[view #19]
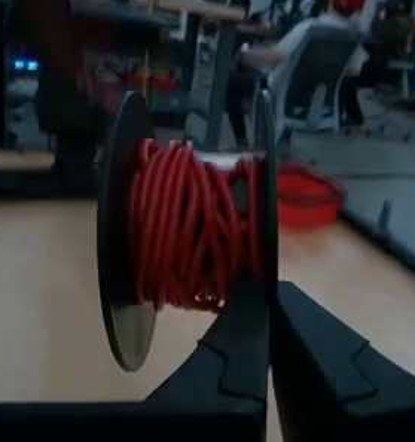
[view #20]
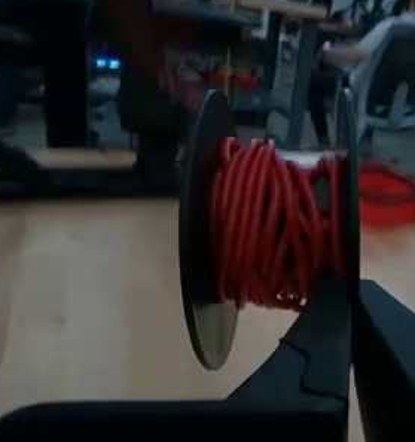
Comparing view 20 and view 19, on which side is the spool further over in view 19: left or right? left
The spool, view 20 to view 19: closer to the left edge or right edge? left edge
